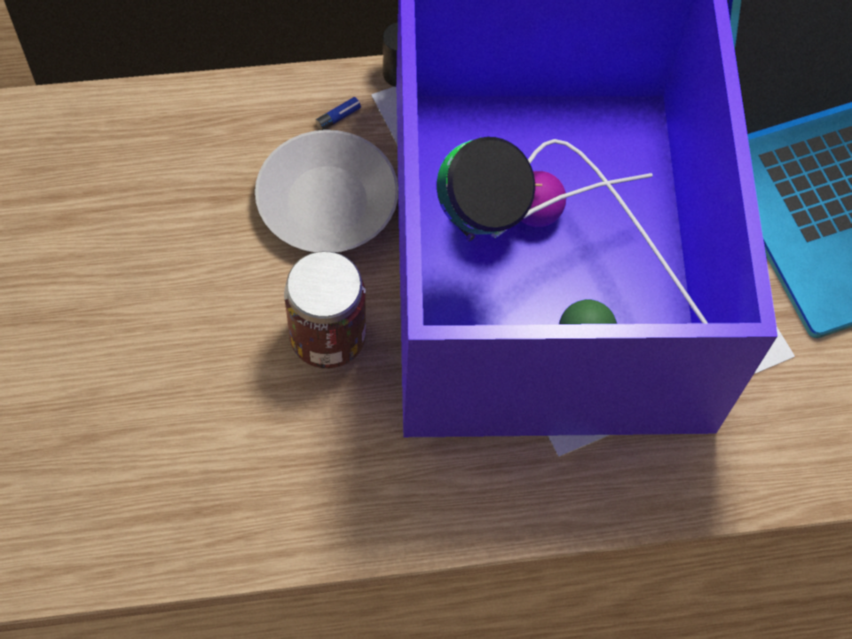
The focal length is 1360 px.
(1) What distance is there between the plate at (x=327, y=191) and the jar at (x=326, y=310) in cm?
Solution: 22
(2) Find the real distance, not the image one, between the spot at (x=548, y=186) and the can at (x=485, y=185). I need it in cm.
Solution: 16
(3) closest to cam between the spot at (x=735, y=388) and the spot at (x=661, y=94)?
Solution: spot at (x=735, y=388)
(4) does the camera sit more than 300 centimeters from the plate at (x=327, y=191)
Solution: No.
